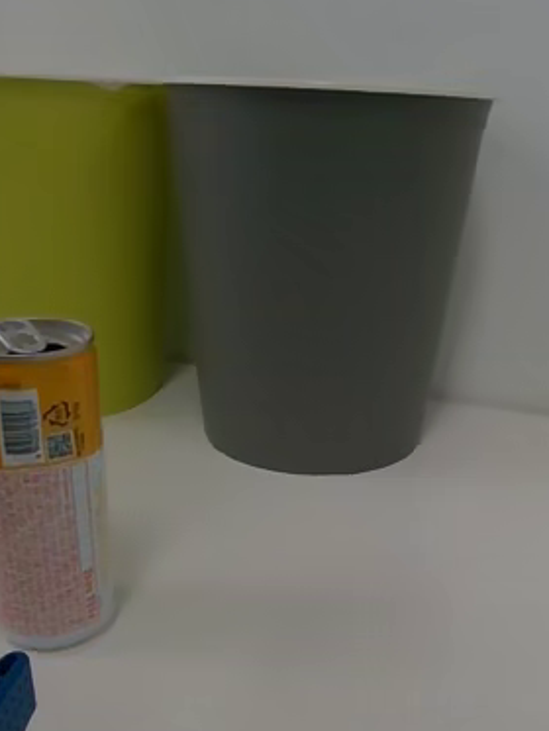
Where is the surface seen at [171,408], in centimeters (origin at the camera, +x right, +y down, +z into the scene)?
(-7.9, 3.4, 59.7)

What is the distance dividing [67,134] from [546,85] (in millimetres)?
320

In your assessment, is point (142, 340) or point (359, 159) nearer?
point (359, 159)

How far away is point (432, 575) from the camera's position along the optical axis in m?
0.39

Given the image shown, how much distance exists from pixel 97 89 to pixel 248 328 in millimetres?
172

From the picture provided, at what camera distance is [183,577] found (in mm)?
380

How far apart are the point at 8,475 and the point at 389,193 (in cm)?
24.8

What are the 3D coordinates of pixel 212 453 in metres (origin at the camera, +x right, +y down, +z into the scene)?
(-0.041, 0.060, 0.520)

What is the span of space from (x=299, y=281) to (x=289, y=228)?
3.0 centimetres

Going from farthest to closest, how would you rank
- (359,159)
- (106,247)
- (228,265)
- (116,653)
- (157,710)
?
(106,247), (228,265), (359,159), (116,653), (157,710)

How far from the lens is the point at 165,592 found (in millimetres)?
369

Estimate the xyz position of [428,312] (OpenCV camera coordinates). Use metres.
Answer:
(0.095, -0.032, 0.479)

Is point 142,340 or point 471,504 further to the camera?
point 142,340

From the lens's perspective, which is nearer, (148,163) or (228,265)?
(228,265)

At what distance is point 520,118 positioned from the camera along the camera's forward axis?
55.3 centimetres

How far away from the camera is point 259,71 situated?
606 mm

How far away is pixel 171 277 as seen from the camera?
25.61 inches

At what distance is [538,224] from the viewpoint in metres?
0.57

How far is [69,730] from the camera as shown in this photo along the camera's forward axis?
0.924 feet

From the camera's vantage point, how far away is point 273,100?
404 millimetres

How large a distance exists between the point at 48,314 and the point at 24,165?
0.322ft

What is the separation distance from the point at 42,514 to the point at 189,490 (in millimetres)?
173

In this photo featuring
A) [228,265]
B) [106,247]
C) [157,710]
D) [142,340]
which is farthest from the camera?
[142,340]
